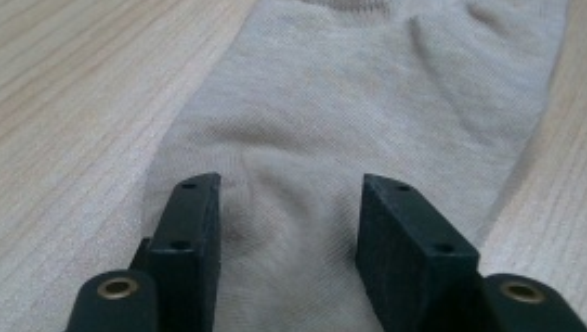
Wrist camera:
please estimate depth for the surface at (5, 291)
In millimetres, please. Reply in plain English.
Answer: In camera coordinates, the surface at (5, 291) has a depth of 103 millimetres.
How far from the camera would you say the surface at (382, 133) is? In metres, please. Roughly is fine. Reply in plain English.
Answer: Looking through the camera, the surface at (382, 133) is about 0.12 metres away.
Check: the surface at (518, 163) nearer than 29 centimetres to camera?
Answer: Yep
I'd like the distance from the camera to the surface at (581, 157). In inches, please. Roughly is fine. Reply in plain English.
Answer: The surface at (581, 157) is at a depth of 6 inches.
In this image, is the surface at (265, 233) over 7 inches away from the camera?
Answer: Nope
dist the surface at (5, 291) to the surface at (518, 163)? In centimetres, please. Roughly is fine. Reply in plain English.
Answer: In the real scene, the surface at (5, 291) and the surface at (518, 163) are separated by 14 centimetres, point to point.
